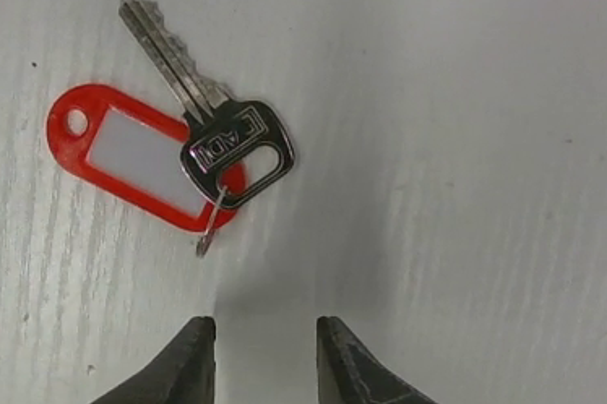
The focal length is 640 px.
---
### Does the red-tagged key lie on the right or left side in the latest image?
left

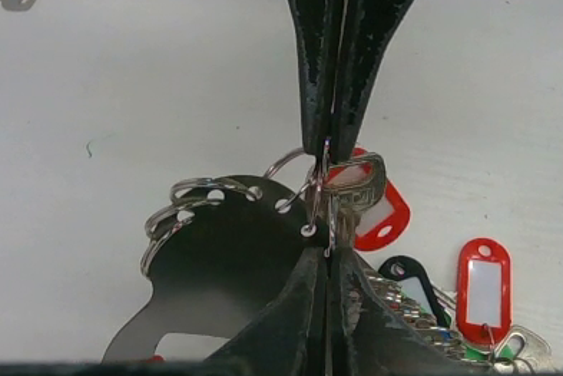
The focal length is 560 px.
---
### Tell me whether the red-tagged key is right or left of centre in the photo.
right

